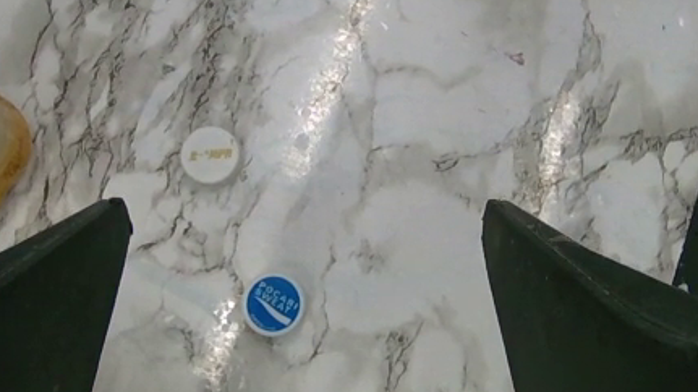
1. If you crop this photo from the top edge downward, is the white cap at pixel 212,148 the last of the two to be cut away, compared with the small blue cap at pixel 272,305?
no
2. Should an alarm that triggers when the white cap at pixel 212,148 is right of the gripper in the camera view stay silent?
yes
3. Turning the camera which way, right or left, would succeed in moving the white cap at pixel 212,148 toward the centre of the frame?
left
